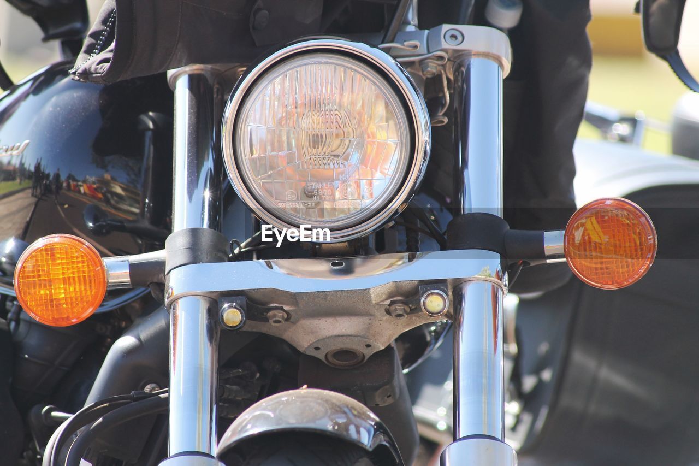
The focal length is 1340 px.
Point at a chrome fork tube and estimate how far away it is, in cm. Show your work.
Pixel: (194, 308)
Opposite edges: (194, 451), (196, 65)
Apparent size = √((196 - 194)² + (451 - 65)²) = 386 px
Actual size ≈ 34.8 cm
Distance = focal length × actual size / apparent size = 1340 × 34.8 / 386 = 120.8 cm
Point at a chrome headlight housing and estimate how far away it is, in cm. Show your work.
Pixel: (326, 137)
Opposite edges: (221, 134), (428, 140)
Apparent size = √((428 - 221)² + (140 - 134)²) = 207 px
Actual size ≈ 18.5 cm
Distance = focal length × actual size / apparent size = 1340 × 18.5 / 207 = 119.8 cm
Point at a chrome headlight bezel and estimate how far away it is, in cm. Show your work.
Pixel: (384, 72)
Opposite edges: (223, 120), (428, 135)
Apparent size = √((428 - 223)² + (135 - 120)²) = 206 px
Actual size ≈ 18.3 cm
Distance = focal length × actual size / apparent size = 1340 × 18.3 / 206 = 119.0 cm
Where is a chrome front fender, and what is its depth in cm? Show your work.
Pixel: (311, 420)
Opposite edges: (236, 419), (382, 423)
Apparent size = √((382 - 236)² + (423 - 419)²) = 146 px
Actual size ≈ 12.9 cm
Distance = focal length × actual size / apparent size = 1340 × 12.9 / 146 = 118.4 cm
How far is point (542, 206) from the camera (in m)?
1.590
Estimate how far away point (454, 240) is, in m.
1.246
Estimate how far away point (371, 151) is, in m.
1.205
